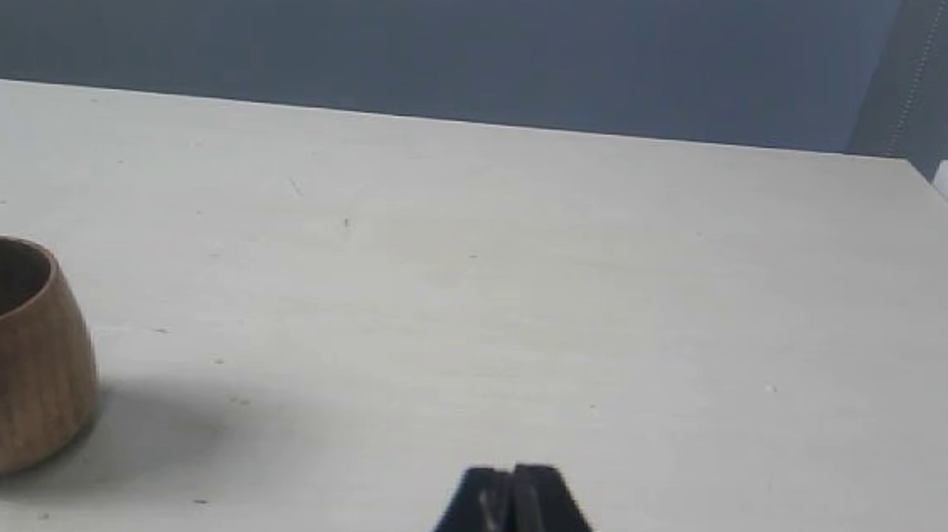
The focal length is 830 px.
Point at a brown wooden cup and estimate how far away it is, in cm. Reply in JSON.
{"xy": [24, 356], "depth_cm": 29.8}
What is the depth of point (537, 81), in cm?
90.9
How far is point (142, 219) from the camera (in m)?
0.50
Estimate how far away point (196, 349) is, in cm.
40.5
